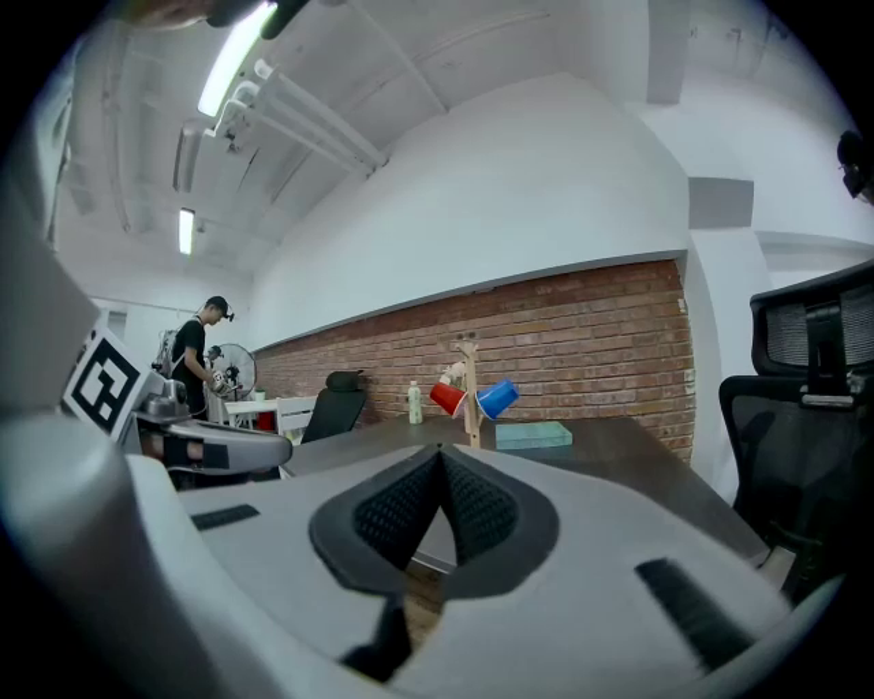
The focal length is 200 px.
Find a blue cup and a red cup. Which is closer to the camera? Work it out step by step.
Blue cup: at (499, 396), depth: about 41.2 cm
Red cup: at (447, 396), depth: about 46.4 cm
Comparison: 41.2 < 46.4
Closer to the camera: blue cup
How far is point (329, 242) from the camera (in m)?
1.729
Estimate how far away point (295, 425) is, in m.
1.284
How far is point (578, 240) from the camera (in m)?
0.719
